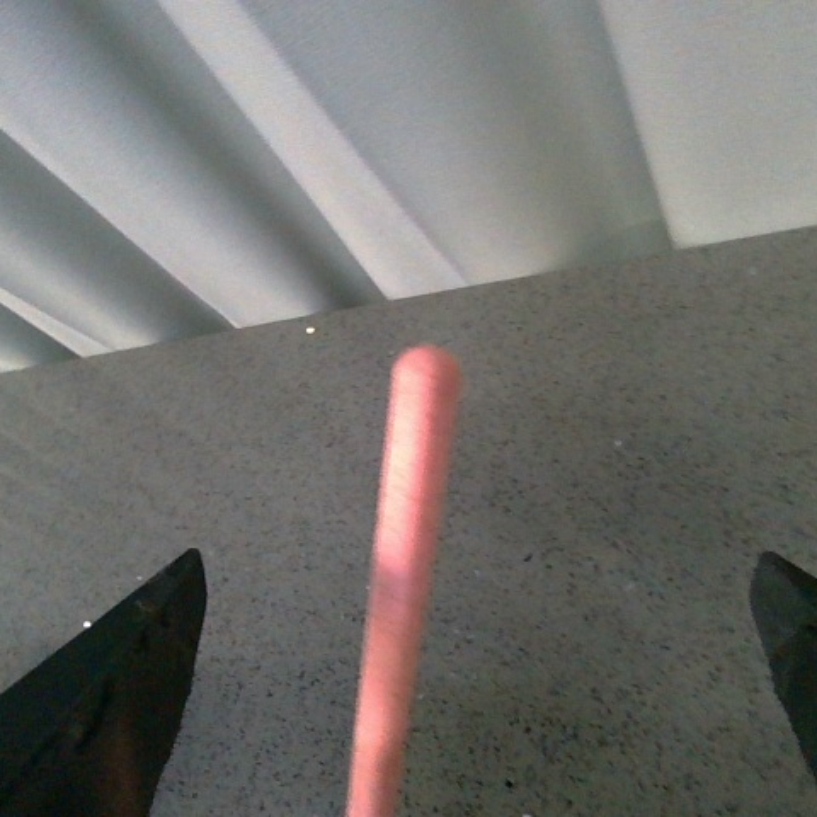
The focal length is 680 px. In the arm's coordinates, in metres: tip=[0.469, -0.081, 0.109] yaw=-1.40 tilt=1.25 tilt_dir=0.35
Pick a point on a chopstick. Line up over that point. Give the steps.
Chopstick: pixel (405, 564)
Spot straight below the gripper: (462, 568)
Offset right in the picture ≈ -0.007 m
Offset up in the picture ≈ 0.000 m
Picture right, in the arm's axes = (cos(yaw), sin(yaw)) = (cos(-1.40), sin(-1.40)) = (0.170, -0.985)
Picture up, in the arm's axes = (-sin(yaw), cos(yaw)) = (0.985, 0.170)
Move = offset right × picture right + offset up × picture up = -0.007 × (0.170, -0.985) + 0.000 × (0.985, 0.170) = (-0.001, 0.007) m
Goal = tip + move = (0.469, -0.081) + (-0.001, 0.007) = (0.468, -0.074) m
Length of the move = √((-0.001)² + 0.007²) = 0.007 m
Lined up before the move (within 0.02 m)? 0.007 < 0.02, so yes
